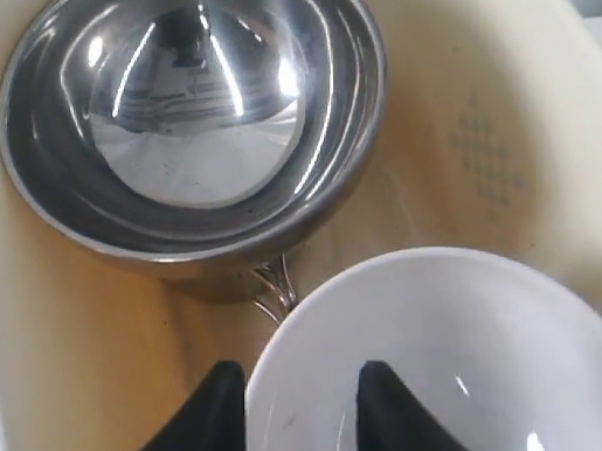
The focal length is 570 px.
Tool tip moves 4 centimeters along its heading. Still short of the shiny round steel bowl at pixel (185, 132) afterwards?

yes

For this frame, decide whether the end effector is aligned with the shiny round steel bowl at pixel (185, 132) to within 2 centimeters.

no

